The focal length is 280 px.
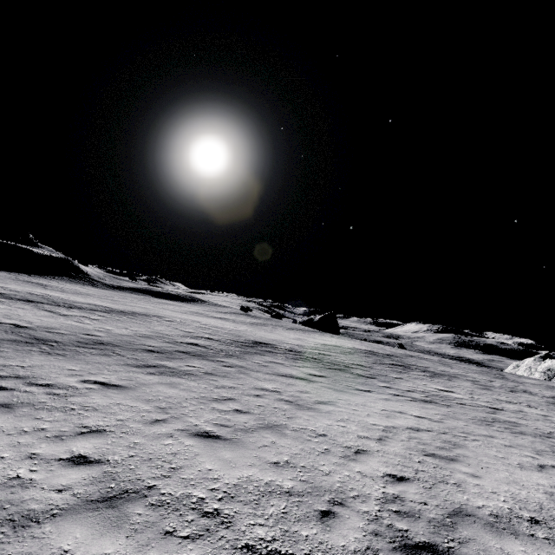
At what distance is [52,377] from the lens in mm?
7980

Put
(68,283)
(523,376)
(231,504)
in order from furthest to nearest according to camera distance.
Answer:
(68,283), (523,376), (231,504)

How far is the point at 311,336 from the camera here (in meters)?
43.8

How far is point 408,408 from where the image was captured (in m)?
12.0

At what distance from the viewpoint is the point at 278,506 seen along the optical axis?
13.8 feet

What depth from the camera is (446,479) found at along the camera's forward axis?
19.9 feet

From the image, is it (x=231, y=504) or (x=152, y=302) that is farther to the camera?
(x=152, y=302)

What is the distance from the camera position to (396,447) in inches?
288

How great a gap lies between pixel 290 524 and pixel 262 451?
2.01 meters

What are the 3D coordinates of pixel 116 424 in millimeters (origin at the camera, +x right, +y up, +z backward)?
(-3412, -3118, -5887)

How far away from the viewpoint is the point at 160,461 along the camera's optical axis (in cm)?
481

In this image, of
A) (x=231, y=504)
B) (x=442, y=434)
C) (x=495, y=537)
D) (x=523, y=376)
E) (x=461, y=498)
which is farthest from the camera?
(x=523, y=376)

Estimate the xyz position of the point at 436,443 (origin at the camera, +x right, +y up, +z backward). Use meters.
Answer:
(4.70, -4.91, -8.20)

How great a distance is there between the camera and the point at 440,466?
6.63 meters

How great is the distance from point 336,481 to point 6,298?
27669 mm

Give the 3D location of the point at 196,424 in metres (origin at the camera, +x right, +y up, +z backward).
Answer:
(-1.92, -3.48, -6.57)

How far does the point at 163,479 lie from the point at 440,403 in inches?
572

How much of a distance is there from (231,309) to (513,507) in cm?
6876

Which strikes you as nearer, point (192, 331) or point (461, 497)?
point (461, 497)

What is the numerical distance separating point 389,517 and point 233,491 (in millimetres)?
2523

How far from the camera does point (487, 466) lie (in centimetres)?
716

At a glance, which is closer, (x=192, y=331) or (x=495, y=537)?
(x=495, y=537)

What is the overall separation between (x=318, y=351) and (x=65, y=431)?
75.1 feet
